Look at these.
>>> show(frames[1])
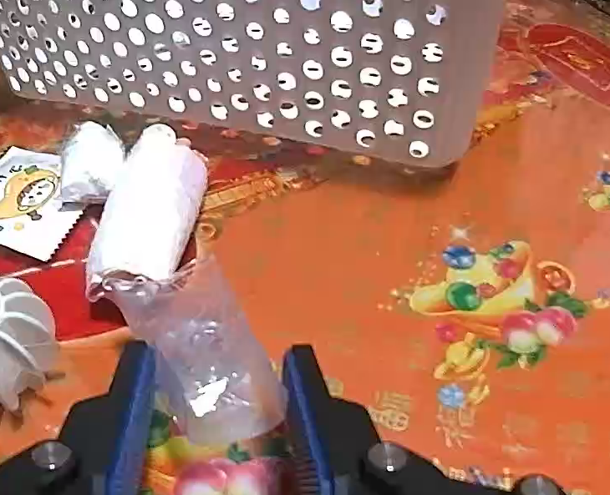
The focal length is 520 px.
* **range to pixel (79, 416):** 3.3 in.
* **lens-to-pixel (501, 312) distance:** 7.0 in.
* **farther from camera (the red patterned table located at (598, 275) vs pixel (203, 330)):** The red patterned table located at (598, 275).
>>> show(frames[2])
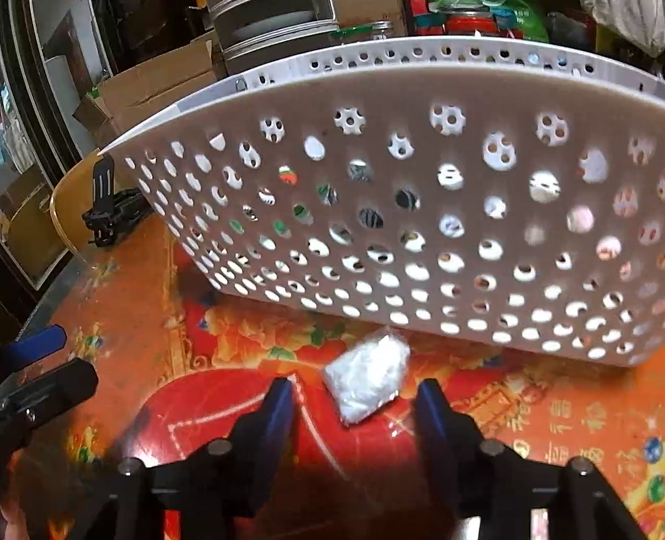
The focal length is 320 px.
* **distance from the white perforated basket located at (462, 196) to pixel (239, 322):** 6.2 in.
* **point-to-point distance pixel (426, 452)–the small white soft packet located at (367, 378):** 1.6 in.
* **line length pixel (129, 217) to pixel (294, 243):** 13.3 in.
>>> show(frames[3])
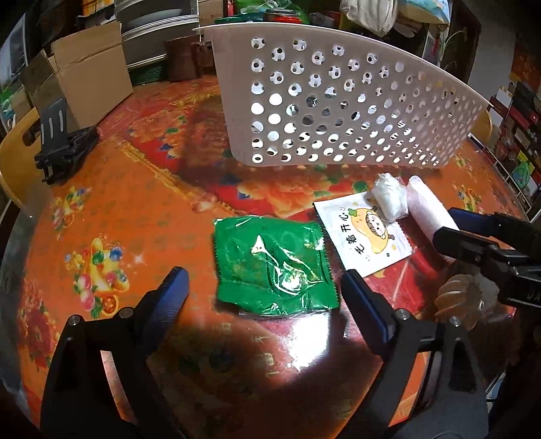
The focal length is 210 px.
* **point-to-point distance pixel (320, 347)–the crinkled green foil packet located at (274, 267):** 2.2 in.
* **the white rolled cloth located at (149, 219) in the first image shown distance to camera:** 6.6 in.
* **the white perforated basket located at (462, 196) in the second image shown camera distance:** 2.9 in.
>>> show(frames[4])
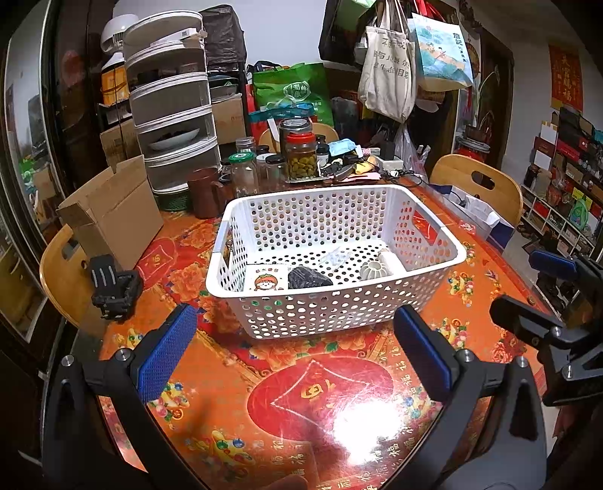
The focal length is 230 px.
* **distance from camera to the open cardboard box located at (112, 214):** 14.0 in.
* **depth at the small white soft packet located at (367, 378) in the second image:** 4.6 in.
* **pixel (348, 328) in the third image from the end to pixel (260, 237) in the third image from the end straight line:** 2.9 in.
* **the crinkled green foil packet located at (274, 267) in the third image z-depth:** 4.6 in.
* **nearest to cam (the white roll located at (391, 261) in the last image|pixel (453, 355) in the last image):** Pixel (453, 355) in the last image.
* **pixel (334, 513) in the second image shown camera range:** 4.0 in.
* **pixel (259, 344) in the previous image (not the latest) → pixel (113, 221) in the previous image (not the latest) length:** 6.1 in.
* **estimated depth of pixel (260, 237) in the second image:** 4.9 in.
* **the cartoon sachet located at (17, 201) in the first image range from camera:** 7.8 in.
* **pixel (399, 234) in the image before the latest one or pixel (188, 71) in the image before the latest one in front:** Pixel (399, 234) in the image before the latest one.
